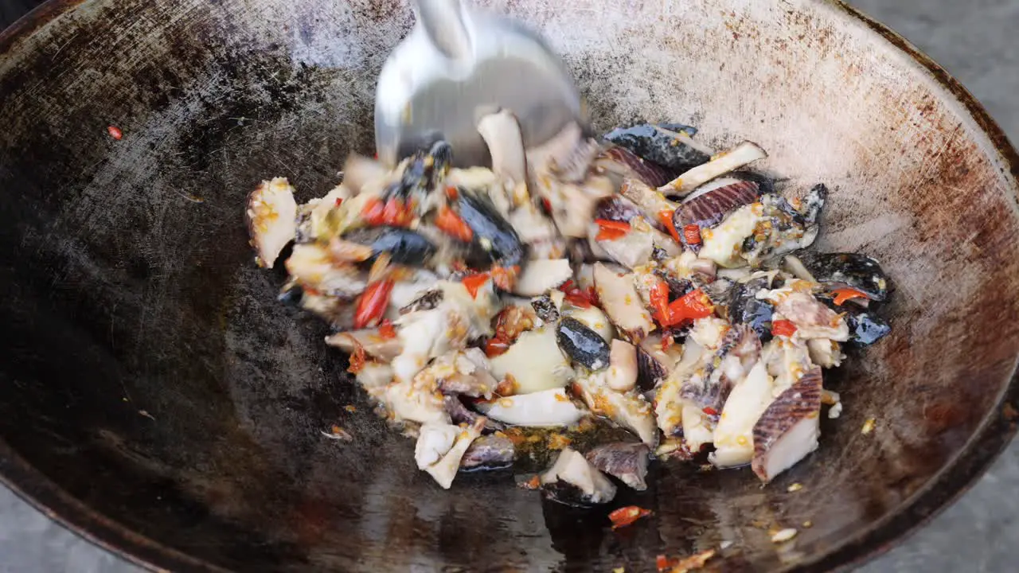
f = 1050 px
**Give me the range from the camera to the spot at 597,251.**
approximately 21 inches

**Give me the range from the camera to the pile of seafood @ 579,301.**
approximately 20 inches

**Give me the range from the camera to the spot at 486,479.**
approximately 18 inches

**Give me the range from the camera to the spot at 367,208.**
approximately 20 inches

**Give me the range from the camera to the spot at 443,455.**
approximately 18 inches

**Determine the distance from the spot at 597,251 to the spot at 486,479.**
approximately 5 inches

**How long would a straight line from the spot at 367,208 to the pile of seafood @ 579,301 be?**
approximately 4 inches

